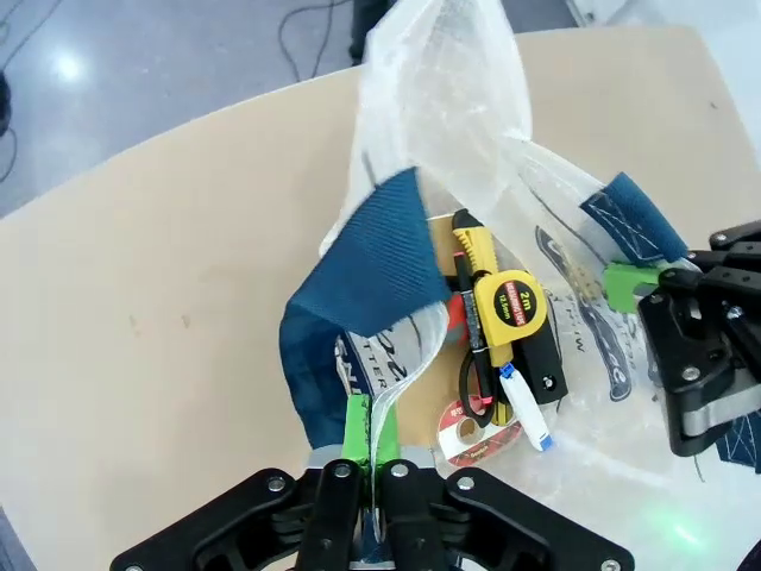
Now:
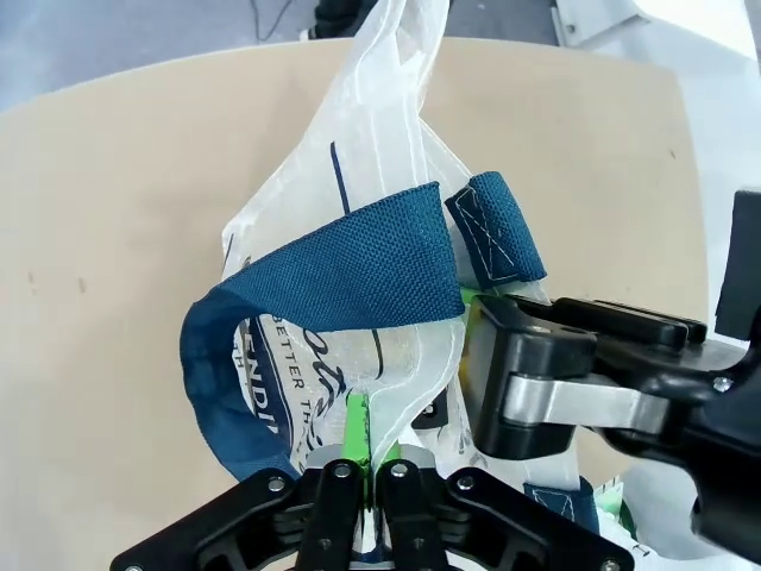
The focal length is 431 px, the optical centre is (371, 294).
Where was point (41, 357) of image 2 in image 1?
[152, 394]
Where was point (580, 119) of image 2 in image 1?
[620, 90]
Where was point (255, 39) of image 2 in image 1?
[296, 86]
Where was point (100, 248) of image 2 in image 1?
[199, 283]
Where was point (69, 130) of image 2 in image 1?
[150, 181]
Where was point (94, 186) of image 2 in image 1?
[184, 228]
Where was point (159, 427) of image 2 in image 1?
[279, 445]
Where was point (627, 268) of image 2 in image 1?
[696, 223]
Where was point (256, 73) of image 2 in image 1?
[316, 103]
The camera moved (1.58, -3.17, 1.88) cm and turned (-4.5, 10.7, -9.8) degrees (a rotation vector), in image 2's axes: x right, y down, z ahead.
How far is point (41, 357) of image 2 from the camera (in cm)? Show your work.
Same point in image 1: (152, 394)
Lens distortion: too large to triangulate
Depth by eye ≈ 31.4 cm
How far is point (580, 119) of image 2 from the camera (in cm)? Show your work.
Same point in image 1: (620, 90)
Lens distortion: too large to triangulate
Depth by eye ≈ 49.7 cm
